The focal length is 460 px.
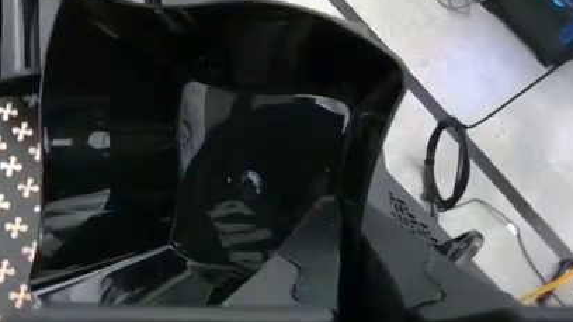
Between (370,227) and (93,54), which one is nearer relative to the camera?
(370,227)

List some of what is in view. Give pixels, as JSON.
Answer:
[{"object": "small square plate", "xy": [263, 175]}, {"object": "larger wavy-rimmed plate", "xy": [191, 146]}]

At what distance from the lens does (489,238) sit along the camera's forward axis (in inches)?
60.08

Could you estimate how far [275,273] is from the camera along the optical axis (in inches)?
2.69

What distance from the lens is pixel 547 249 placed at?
159.1 centimetres

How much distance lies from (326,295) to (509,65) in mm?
2243

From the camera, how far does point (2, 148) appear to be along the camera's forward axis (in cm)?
18.1

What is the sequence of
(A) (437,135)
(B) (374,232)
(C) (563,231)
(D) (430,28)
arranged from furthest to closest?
(D) (430,28) > (C) (563,231) > (A) (437,135) > (B) (374,232)

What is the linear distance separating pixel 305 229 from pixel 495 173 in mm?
1772

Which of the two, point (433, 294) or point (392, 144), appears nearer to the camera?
point (433, 294)

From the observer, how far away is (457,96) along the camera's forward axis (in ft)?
5.919

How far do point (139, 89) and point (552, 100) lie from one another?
7.380ft

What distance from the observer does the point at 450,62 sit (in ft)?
6.205

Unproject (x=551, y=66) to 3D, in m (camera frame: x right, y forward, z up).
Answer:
(1.248, 2.097, 0.444)

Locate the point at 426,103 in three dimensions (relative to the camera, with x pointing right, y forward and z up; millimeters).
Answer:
(534, 1722, 221)

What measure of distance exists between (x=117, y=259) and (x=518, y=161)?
1869 mm

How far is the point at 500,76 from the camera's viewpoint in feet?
6.420

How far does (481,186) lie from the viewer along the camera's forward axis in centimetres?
162.2
